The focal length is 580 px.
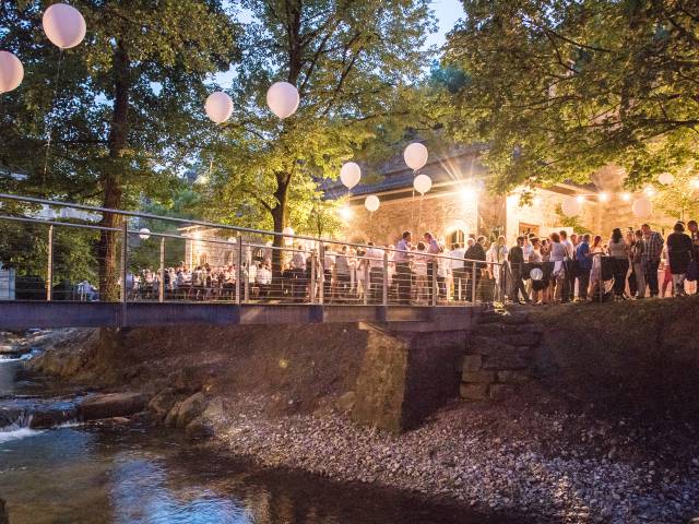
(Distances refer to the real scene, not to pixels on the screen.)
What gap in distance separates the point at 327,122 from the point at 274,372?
715 cm

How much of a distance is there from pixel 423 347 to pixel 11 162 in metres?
11.9

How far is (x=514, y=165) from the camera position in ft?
42.8

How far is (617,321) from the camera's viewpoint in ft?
40.7

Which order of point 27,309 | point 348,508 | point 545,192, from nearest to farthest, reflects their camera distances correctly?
1. point 27,309
2. point 348,508
3. point 545,192

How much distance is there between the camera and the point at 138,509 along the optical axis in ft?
30.6

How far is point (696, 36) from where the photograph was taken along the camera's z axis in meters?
9.79

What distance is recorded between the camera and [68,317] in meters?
7.05

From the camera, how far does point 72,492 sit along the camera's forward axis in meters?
9.92

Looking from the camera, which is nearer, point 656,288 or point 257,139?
point 656,288

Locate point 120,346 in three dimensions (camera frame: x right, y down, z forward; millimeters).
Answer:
(-8147, 3014, 20516)

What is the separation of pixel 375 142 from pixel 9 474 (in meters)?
12.9

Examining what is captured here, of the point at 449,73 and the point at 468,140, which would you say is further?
the point at 449,73

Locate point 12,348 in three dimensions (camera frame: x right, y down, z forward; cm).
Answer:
(-1679, 433, 2872)

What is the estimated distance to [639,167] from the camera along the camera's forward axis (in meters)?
12.3

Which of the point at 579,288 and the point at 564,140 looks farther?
the point at 579,288

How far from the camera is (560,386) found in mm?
11789

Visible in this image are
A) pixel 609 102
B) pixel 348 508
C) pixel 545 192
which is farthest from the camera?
pixel 545 192

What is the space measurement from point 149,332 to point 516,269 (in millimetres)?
13708

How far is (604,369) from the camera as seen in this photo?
1168 centimetres

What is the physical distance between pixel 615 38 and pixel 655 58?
96.8 inches

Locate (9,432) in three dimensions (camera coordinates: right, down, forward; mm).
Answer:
(-8063, 4051, 13656)

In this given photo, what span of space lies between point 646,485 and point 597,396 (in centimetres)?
229
